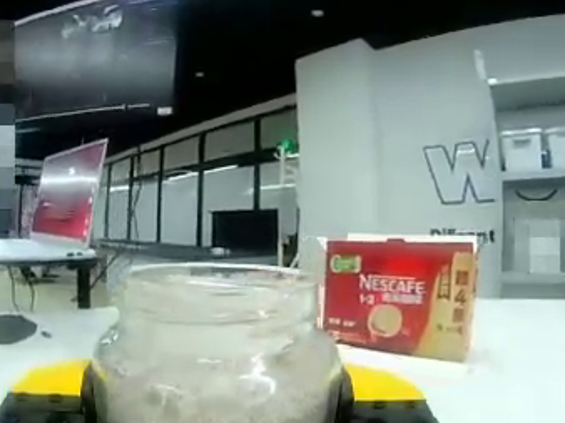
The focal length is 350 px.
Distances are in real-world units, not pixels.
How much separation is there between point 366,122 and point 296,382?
2787mm

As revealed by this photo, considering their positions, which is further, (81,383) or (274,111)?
(274,111)

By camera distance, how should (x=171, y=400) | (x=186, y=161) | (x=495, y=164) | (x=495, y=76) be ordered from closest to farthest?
(x=171, y=400) → (x=495, y=164) → (x=495, y=76) → (x=186, y=161)

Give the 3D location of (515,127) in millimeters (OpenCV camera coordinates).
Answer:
(1737, -576, 2118)

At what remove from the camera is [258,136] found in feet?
13.97

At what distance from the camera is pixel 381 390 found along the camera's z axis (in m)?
0.09

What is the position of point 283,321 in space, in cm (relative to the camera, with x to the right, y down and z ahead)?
(0.1, 2.7, 8.5)

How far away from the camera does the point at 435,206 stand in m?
2.55

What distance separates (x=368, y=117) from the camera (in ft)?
8.77

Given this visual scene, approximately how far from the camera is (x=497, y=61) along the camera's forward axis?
220.7 cm

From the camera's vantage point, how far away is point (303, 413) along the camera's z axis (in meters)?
0.08

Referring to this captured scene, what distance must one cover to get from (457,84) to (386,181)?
995 mm

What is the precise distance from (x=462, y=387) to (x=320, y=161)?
8.664ft

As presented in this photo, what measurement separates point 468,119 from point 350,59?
110.9 cm

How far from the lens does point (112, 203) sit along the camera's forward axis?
5431mm

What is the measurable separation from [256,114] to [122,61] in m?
3.65

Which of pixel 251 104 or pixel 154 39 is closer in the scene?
pixel 154 39

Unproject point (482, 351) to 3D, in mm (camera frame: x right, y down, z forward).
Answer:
(327, 218, 465)

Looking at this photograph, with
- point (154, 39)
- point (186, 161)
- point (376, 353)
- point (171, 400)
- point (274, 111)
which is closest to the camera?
point (171, 400)

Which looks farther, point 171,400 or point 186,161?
point 186,161

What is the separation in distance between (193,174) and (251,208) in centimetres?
112.8

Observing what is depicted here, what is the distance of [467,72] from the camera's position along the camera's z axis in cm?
237.1

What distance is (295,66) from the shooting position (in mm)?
3153
